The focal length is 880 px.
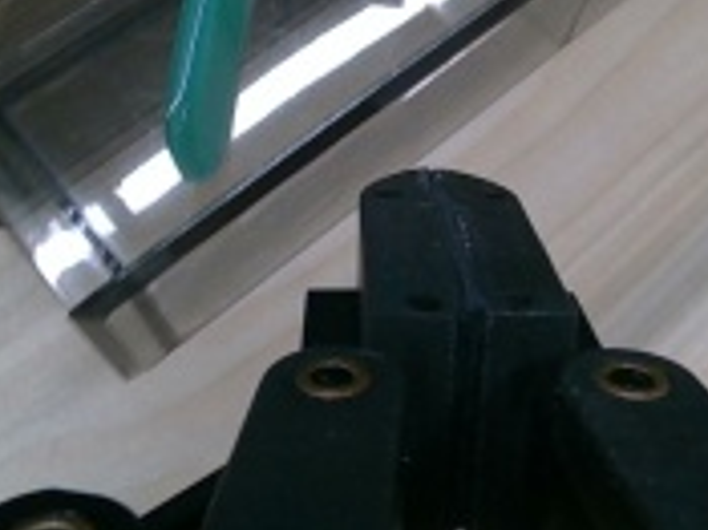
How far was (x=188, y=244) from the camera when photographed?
0.292 ft

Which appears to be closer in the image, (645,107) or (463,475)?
(463,475)

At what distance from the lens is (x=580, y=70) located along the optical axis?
0.212m

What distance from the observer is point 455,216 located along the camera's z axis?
102mm

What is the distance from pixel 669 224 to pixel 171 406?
0.117m

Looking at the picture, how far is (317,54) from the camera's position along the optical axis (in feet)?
0.689

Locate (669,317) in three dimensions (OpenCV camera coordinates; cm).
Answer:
(6.9, 1.1, 19.1)

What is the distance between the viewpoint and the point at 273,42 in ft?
0.688

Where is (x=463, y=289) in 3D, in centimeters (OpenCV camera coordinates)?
(1.1, 0.2, 8.7)

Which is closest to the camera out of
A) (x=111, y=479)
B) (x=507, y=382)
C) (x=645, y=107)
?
(x=507, y=382)

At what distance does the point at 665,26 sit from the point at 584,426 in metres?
0.174

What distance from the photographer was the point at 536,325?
82 millimetres

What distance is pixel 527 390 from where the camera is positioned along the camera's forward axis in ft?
0.271

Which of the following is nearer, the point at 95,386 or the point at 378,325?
the point at 378,325

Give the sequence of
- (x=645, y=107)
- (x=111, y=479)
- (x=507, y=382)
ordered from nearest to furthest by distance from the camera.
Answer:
(x=507, y=382) < (x=111, y=479) < (x=645, y=107)

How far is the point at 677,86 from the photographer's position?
0.694ft

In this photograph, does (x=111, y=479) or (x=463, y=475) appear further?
(x=111, y=479)

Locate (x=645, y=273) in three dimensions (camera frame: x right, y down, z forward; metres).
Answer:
(0.065, 0.002, 0.194)

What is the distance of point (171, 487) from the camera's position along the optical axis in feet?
0.579

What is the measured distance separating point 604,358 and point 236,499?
0.120 ft

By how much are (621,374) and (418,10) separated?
15.6cm

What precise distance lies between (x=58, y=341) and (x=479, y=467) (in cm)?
12.5
